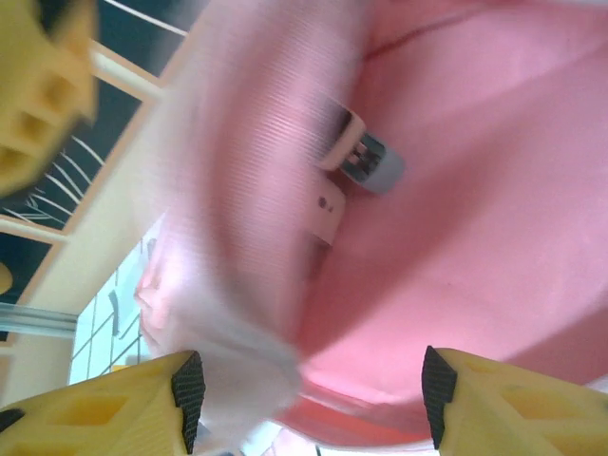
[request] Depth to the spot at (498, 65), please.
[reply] 19.5 cm.
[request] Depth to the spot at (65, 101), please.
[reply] 10.6 cm.
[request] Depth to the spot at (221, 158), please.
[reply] 10.2 cm.
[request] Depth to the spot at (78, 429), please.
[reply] 5.8 cm.
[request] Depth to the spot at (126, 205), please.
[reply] 65.5 cm.
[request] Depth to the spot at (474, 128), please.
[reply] 19.8 cm.
